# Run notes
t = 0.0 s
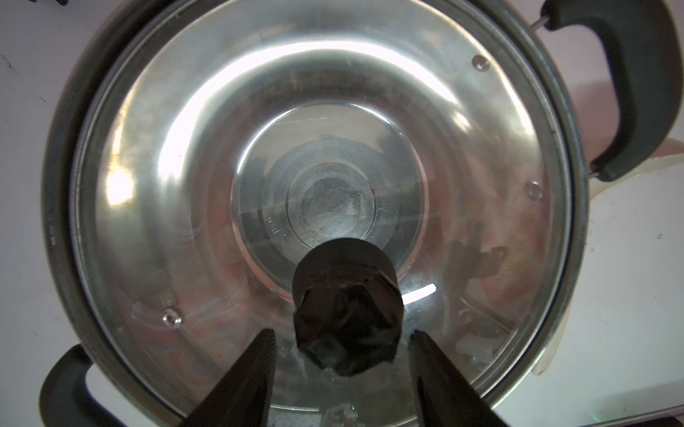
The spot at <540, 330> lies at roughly 0.144 meters from the camera.
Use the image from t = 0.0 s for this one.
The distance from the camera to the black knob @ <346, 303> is 0.075 meters.
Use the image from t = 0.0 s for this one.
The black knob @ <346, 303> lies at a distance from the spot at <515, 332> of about 0.143 meters.
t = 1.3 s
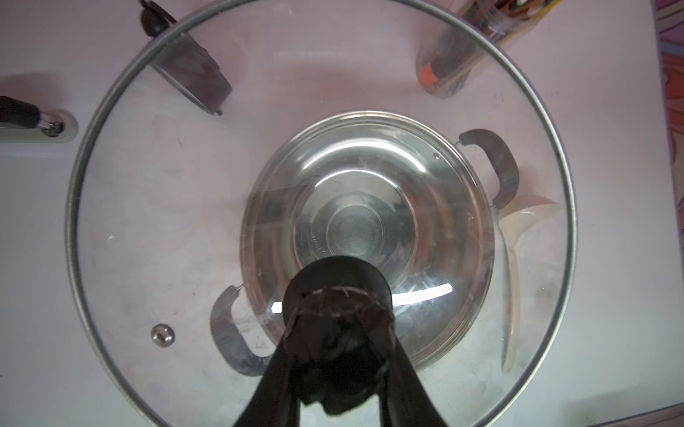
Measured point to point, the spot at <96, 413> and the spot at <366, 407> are 0.472 meters apart.
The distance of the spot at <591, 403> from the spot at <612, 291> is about 0.179 meters.
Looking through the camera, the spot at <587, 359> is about 0.400 meters away.
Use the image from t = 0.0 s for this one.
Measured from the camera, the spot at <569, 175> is 0.127 meters away.
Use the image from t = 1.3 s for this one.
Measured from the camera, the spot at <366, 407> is 0.060 meters away.
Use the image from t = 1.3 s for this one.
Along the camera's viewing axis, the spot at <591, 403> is 0.399 meters out.
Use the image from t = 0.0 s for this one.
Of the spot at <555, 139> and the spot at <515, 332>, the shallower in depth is the spot at <555, 139>.
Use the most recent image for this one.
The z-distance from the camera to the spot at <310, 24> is 0.361 meters.
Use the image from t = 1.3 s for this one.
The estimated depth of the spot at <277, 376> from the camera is 0.064 meters.
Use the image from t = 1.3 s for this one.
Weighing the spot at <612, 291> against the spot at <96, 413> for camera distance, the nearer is the spot at <96, 413>.
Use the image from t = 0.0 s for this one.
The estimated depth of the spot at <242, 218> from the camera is 0.226 meters.
